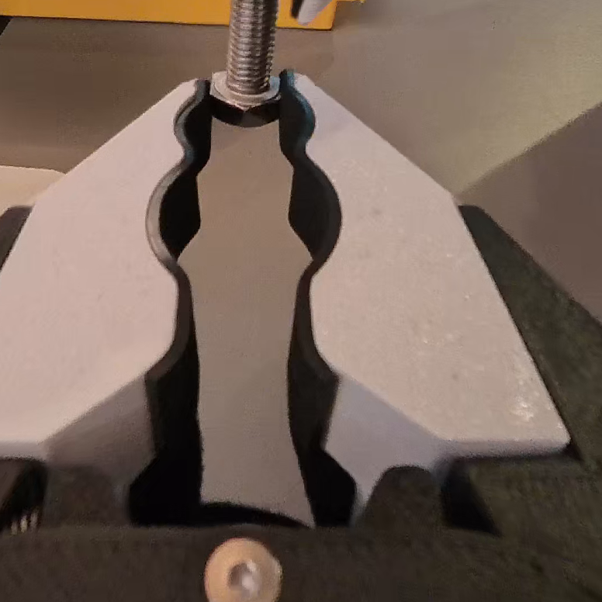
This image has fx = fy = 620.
**Question:** The spot at pixel (176,96) to the spot at pixel (456,217), how far?
A. 3 centimetres
B. 1 centimetre
C. 2 centimetres
D. 6 centimetres
**Answer:** D.

**Question:** How far away from the viewer does the spot at pixel (275,84) sit?
A. 50 centimetres
B. 25 centimetres
C. 13 centimetres
**Answer:** C.

**Question:** I want the one farther from the camera, the spot at pixel (400,140) or the spot at pixel (456,217).
A. the spot at pixel (400,140)
B. the spot at pixel (456,217)
**Answer:** A.

**Question:** Please report the distance between the lens and the spot at pixel (381,361).
A. 3 centimetres
B. 5 centimetres
C. 2 centimetres
D. 8 centimetres
**Answer:** D.

**Question:** Depth check: which is nearer the camera, the spot at pixel (176,96) or the spot at pixel (488,325)?
A. the spot at pixel (176,96)
B. the spot at pixel (488,325)
**Answer:** B.

**Question:** Report the depth value at the spot at pixel (130,133).
A. 23 centimetres
B. 50 centimetres
C. 11 centimetres
**Answer:** C.

